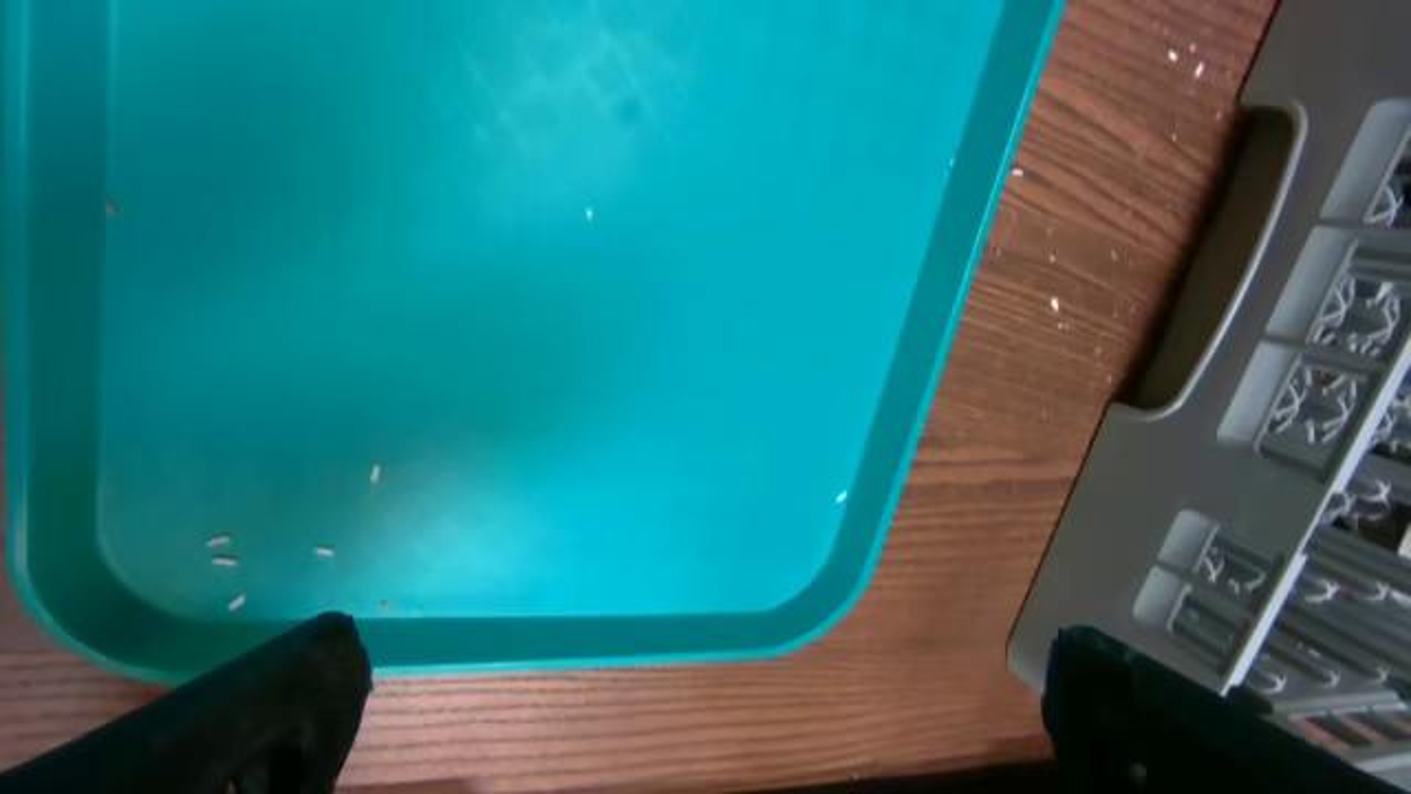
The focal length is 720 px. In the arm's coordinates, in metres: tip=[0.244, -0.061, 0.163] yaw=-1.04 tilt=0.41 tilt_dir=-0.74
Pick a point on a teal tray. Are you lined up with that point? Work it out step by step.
Teal tray: pixel (488, 274)
Going straight down, the gripper lands at: (512, 340)
Error right in the image ≈ -0.006 m
Error up in the image ≈ 0.023 m
Image right, in the arm's axes = (cos(yaw), sin(yaw)) = (cos(-1.04), sin(-1.04)) = (0.506, -0.862)
Image up, in the arm's axes = (-sin(yaw), cos(yaw)) = (0.862, 0.506)
Move = error right × image right + error up × image up = -0.006 × (0.506, -0.862) + 0.023 × (0.862, 0.506) = (0.017, 0.017) m
New position = tip + move = (0.244, -0.061) + (0.017, 0.017) = (0.261, -0.044) m
Length of the move = √(0.017² + 0.017²) = 0.024 m
Lined up (within 0.02 m)? 0.024 ≥ 0.02, so no
